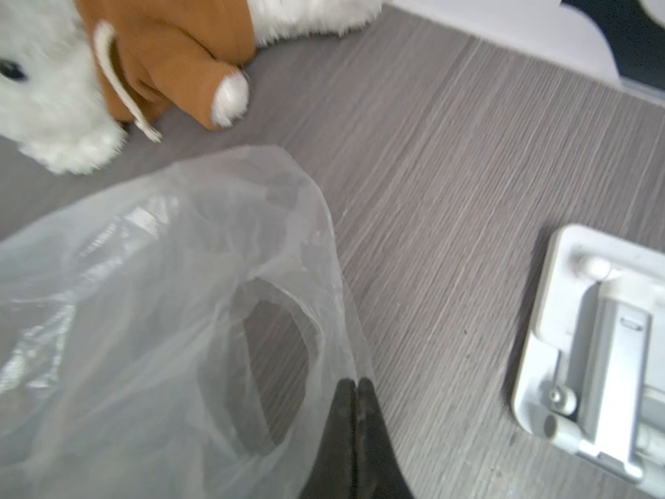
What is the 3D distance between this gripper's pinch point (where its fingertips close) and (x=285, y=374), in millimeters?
79

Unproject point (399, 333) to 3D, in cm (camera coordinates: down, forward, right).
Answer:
(4.6, 16.2, 4.0)

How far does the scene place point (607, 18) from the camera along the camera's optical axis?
0.696ft

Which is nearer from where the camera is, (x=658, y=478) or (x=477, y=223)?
(x=658, y=478)

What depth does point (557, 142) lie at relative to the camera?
182 millimetres

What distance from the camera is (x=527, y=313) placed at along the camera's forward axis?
0.505 ft

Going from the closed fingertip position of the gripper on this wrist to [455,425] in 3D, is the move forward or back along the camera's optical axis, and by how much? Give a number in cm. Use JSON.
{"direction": "forward", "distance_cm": 4.8}

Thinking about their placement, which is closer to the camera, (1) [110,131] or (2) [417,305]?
(2) [417,305]

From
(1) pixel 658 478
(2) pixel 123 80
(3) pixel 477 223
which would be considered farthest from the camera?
(2) pixel 123 80

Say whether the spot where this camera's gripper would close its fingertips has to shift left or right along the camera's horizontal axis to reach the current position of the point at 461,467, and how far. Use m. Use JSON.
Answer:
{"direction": "right", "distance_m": 0.059}

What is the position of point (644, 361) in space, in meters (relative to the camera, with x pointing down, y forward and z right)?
(0.049, 0.122, 0.146)

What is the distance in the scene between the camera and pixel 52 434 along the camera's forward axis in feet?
0.567

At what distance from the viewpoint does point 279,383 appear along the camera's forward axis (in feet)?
0.541

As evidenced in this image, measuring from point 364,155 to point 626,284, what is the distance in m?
0.164

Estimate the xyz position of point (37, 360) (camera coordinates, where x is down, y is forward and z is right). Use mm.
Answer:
(64, 187, -181)

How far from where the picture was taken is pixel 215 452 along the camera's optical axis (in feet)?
0.524

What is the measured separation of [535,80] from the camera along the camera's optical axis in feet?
0.657

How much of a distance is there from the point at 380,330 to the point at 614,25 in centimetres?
30.4

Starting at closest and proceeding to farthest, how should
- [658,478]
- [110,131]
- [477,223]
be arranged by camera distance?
[658,478]
[477,223]
[110,131]

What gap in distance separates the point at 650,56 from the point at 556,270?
20.7 cm

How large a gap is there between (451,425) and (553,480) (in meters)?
0.050

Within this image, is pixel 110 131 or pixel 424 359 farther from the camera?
pixel 110 131

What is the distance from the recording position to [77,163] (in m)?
0.230

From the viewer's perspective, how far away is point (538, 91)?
197 millimetres

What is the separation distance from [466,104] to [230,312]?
8.56 inches

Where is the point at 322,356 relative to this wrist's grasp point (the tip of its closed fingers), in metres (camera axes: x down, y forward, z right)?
(0.010, 0.067, -0.011)

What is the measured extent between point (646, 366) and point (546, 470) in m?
0.066
